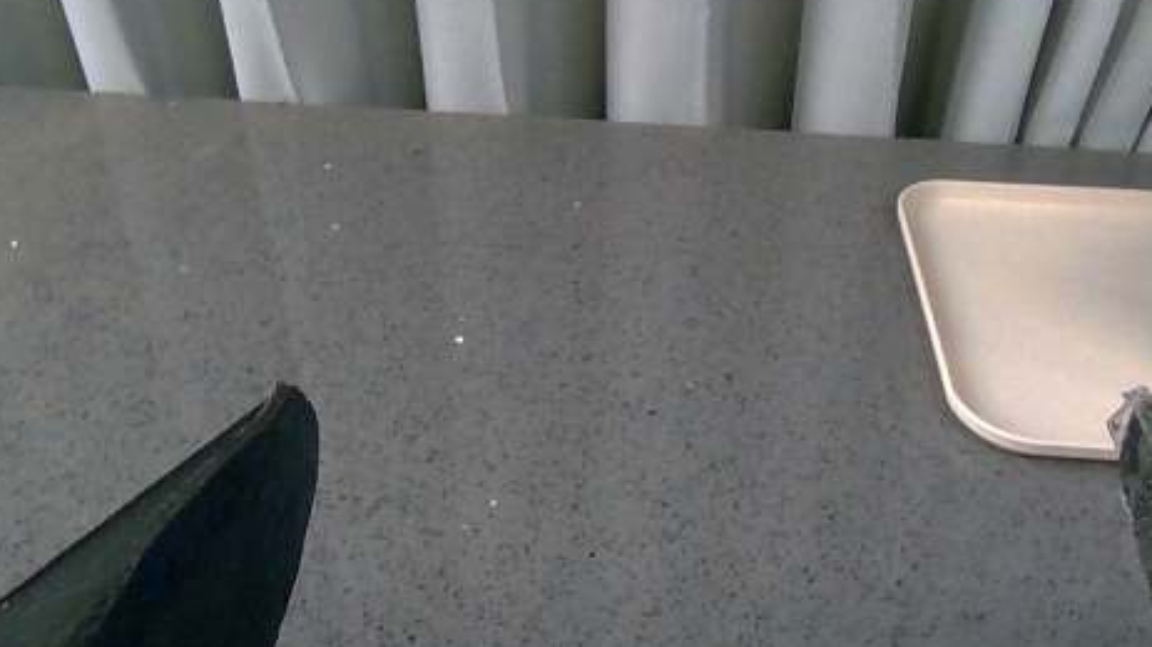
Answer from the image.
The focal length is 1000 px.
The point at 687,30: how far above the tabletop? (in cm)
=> 7.7
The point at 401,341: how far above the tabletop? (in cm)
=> 0.0
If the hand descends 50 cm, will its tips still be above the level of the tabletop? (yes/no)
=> no
